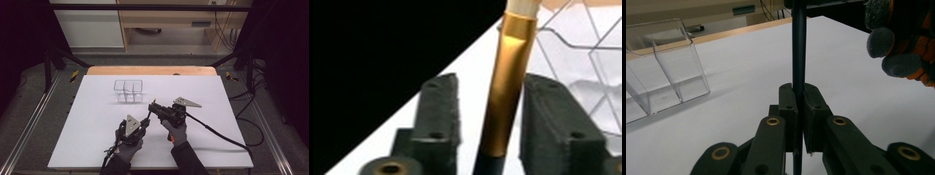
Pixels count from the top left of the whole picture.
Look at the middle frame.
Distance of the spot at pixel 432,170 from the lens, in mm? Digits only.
75
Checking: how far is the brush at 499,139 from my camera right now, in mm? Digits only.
95
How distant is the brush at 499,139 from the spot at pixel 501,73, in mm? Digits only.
16
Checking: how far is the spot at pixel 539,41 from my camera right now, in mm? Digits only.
293
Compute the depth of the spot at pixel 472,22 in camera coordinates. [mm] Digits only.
1253
